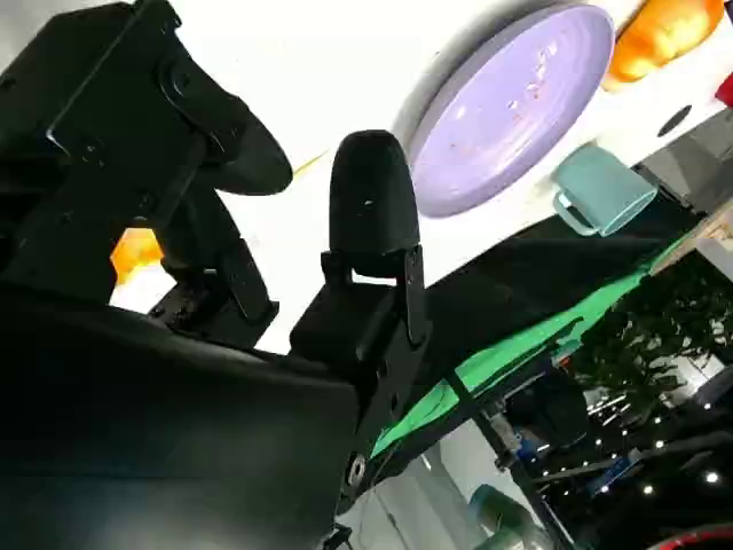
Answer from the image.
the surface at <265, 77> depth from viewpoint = 9.2 inches
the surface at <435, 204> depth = 15.6 inches
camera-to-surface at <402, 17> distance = 9.7 inches
